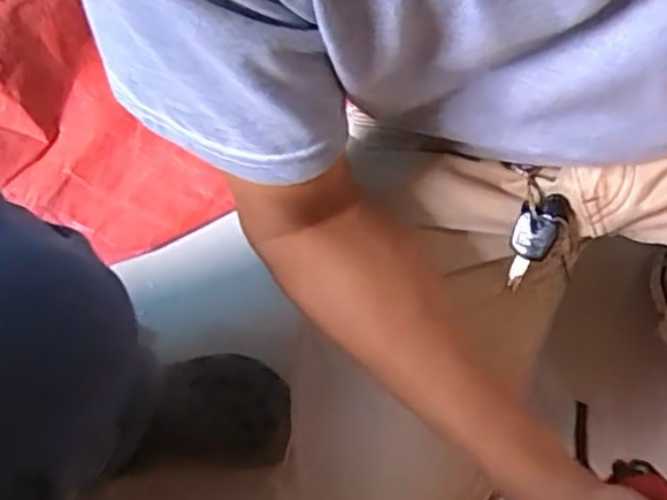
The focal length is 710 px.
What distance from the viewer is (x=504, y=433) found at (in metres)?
0.377

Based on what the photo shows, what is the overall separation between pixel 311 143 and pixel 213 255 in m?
0.512

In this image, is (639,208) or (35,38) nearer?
(639,208)

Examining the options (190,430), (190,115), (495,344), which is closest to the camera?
(190,115)

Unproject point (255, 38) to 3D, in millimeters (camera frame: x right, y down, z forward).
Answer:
(-31, -84, 280)

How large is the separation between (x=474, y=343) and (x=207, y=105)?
0.210m

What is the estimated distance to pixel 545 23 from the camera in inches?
11.37

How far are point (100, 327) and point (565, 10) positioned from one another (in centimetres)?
28.3

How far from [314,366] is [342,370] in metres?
0.033

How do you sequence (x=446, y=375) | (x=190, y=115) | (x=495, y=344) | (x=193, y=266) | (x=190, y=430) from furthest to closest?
(x=193, y=266) > (x=190, y=430) > (x=495, y=344) > (x=446, y=375) > (x=190, y=115)

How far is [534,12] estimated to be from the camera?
28.4cm

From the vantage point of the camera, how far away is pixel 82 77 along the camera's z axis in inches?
34.57

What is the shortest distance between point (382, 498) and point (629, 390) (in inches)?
18.93

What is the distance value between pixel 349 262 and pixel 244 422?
0.374m

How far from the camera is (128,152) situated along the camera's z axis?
856mm

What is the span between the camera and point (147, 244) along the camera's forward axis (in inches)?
32.19

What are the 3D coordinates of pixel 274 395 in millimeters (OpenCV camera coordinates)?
(-61, 151, 750)

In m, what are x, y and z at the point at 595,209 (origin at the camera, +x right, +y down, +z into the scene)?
(0.173, -0.026, 0.460)

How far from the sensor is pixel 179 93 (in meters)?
0.327

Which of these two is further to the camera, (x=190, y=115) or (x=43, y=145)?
(x=43, y=145)

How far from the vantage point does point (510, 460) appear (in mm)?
373

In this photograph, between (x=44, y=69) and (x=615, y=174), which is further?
(x=44, y=69)

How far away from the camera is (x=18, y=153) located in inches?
32.91
